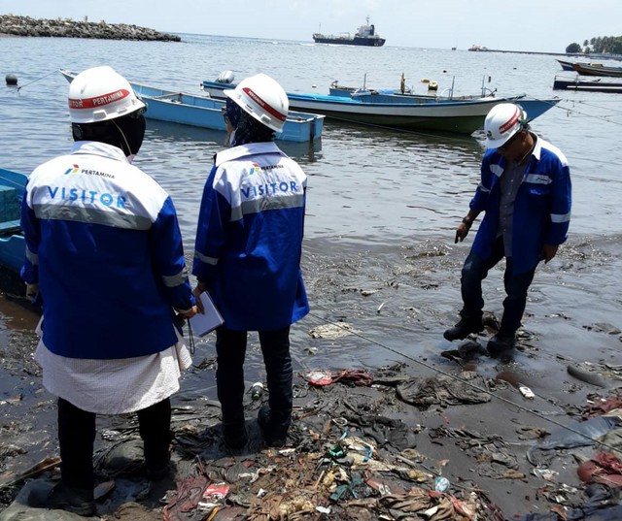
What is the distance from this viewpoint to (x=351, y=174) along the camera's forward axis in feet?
49.5

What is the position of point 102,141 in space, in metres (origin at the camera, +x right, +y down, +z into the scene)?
(-0.94, -0.54, 2.76)

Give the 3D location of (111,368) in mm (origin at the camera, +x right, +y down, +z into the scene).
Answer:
(-922, 498, 2832)

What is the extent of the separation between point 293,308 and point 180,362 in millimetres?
739

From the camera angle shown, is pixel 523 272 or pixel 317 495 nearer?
pixel 317 495

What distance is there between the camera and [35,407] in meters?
4.35

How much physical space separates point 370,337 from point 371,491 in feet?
8.85

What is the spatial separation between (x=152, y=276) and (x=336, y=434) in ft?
5.83

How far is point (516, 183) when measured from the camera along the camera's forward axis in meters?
4.81

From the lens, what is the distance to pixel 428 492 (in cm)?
329

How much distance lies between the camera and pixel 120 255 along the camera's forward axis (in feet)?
8.83

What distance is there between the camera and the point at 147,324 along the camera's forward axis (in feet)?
9.34

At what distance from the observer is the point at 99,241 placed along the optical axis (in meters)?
2.63

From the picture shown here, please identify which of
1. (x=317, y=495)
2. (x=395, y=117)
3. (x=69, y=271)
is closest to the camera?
(x=69, y=271)

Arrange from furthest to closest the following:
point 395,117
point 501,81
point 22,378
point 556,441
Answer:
1. point 501,81
2. point 395,117
3. point 22,378
4. point 556,441

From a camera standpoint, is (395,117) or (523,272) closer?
(523,272)

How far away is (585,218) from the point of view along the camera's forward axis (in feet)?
38.4

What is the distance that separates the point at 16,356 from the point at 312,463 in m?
3.08

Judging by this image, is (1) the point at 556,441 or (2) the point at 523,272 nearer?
(1) the point at 556,441

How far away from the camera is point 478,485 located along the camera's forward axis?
3.50 meters

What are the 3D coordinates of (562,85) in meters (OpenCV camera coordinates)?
(18.59, -12.95, 45.41)

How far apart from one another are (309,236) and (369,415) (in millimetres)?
5622

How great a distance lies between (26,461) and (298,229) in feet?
7.14
